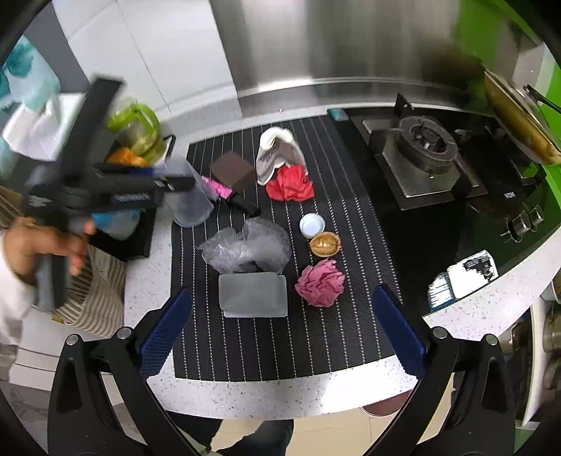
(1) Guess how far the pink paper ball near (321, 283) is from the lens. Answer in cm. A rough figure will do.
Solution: 23 cm from the camera.
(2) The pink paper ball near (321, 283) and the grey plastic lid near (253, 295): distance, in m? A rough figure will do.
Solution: roughly 0.07 m
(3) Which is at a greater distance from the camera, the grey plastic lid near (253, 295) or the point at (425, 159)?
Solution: I think the point at (425, 159).
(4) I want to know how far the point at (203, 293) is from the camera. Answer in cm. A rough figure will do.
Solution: Roughly 27 cm.
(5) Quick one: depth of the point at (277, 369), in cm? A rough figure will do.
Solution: That's 21 cm.
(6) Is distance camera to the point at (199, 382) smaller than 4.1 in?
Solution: No.
